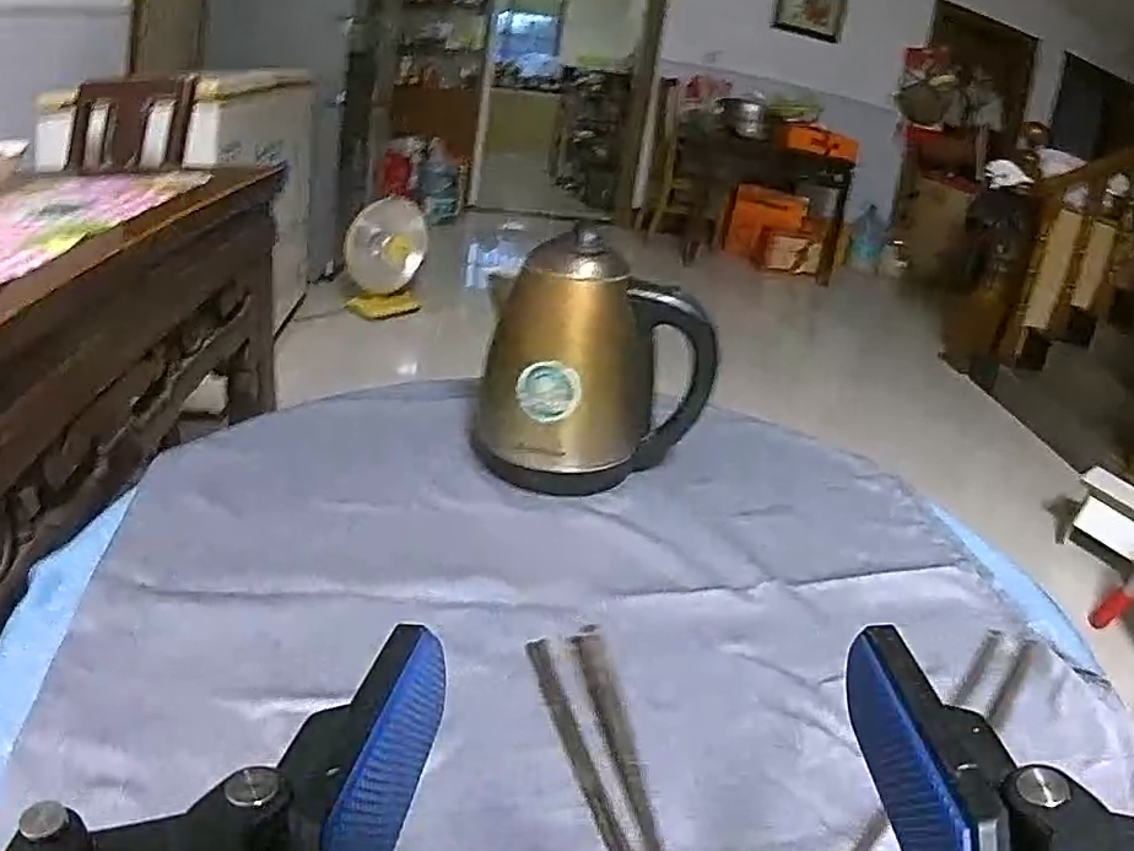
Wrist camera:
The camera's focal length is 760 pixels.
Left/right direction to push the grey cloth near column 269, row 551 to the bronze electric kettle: right.
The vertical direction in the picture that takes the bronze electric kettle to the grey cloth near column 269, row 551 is down.
